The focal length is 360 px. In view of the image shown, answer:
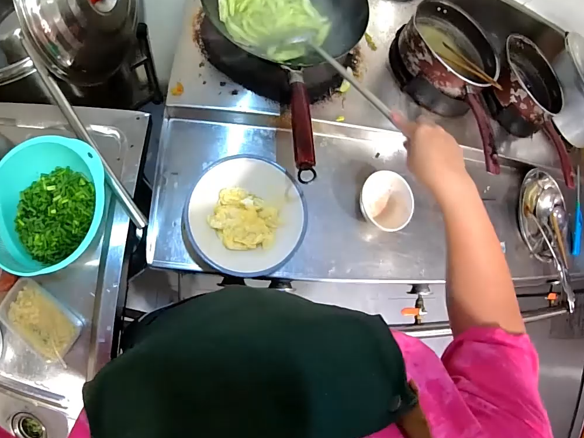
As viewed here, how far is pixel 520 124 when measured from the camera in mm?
845

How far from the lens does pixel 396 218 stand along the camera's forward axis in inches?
27.43

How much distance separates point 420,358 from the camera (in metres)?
0.288

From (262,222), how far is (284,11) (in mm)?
452

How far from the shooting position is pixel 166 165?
0.635m

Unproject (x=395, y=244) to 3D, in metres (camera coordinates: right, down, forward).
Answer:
(0.211, 0.053, 0.705)

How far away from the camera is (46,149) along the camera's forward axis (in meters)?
0.515

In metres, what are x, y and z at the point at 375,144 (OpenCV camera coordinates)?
(0.182, -0.153, 0.749)

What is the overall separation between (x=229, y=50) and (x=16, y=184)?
1.476ft

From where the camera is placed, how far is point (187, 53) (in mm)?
641

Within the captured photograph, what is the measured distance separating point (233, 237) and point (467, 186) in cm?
37.8

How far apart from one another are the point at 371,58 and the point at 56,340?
2.769ft

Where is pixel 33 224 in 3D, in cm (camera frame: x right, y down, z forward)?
(-42.3, 1.7, 48.5)

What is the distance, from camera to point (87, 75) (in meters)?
0.704

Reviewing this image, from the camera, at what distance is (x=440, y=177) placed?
1.255 feet

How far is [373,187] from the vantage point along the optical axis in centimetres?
67.5

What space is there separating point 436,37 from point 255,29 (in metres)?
0.454
